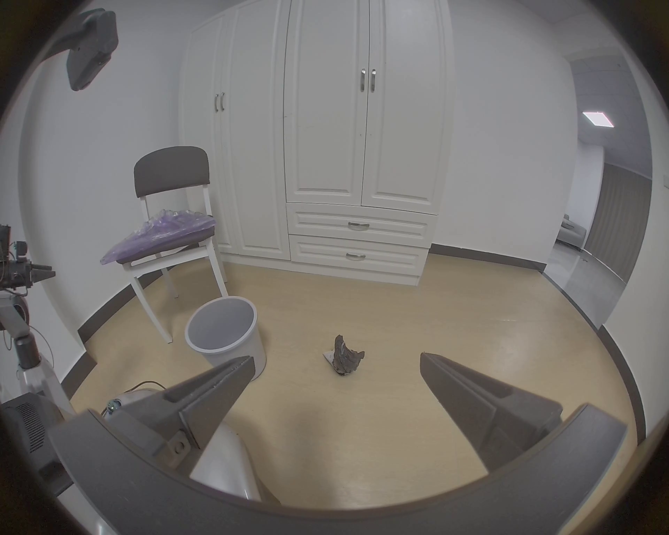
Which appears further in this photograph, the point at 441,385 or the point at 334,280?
the point at 334,280

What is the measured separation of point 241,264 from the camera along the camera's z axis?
1.229m

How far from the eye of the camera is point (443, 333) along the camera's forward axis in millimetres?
735

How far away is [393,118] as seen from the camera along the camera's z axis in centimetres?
63.8

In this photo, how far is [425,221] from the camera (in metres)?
0.842

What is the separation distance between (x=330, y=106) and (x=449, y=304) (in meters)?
1.183

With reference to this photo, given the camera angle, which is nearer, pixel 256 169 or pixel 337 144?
pixel 337 144

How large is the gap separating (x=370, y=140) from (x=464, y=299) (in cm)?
102.2

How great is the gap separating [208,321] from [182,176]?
69.8cm

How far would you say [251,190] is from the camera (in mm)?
922

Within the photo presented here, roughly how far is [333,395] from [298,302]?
1.629 feet

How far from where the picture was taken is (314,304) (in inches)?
35.46

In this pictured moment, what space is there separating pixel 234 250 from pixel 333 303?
79.4cm

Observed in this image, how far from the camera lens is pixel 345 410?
47.2 cm

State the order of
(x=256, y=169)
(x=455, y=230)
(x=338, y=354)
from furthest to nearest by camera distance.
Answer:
(x=455, y=230), (x=256, y=169), (x=338, y=354)

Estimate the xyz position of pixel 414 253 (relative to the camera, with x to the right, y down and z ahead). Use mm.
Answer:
(436, -79, 944)

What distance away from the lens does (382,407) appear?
0.478 m

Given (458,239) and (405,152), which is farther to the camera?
(458,239)

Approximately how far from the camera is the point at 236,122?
2.394ft

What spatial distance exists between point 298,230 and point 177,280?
941 millimetres

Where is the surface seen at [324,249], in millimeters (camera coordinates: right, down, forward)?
(-58, -105, 1038)

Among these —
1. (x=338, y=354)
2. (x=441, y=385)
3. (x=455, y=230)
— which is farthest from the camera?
(x=455, y=230)

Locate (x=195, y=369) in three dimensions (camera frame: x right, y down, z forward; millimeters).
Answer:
(-536, 388, 528)
